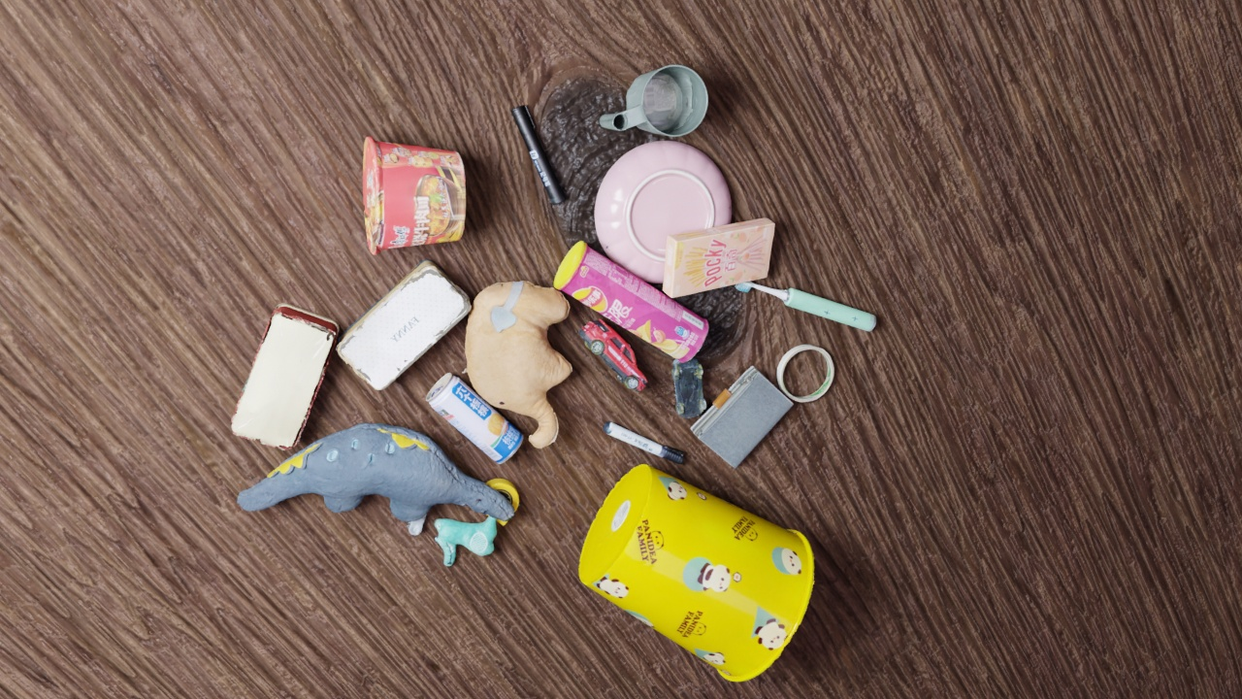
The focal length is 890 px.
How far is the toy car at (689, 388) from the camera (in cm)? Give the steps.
Edge pixels: (686, 361), (692, 418)
Physical size across the line of sight ≈ 8.1 cm
Apparent size = sqrt((692 - 686)^2 + (418 - 361)^2) = 57 px
Distance from the camera = focal length * physical size / apparent size = 890 * 8.1 / 57 = 126.5 cm
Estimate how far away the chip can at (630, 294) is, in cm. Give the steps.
Edge pixels: (561, 261), (703, 344)
Physical size across the line of sight ≈ 22.1 cm
Apparent size = sqrt((703 - 561)^2 + (344 - 261)^2) = 164 px
Distance from the camera = focal length * physical size / apparent size = 890 * 22.1 / 164 = 119.9 cm
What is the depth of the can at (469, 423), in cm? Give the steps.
Edge pixels: (434, 384), (514, 453)
Physical size across the line of sight ≈ 14.3 cm
Apparent size = sqrt((514 - 434)^2 + (453 - 384)^2) = 106 px
Distance from the camera = focal length * physical size / apparent size = 890 * 14.3 / 106 = 120.1 cm
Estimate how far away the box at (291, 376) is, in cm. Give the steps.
Edge pixels: (311, 312), (261, 443)
Physical size across the line of sight ≈ 17.6 cm
Apparent size = sqrt((311 - 261)^2 + (443 - 312)^2) = 140 px
Distance from the camera = focal length * physical size / apparent size = 890 * 17.6 / 140 = 111.9 cm
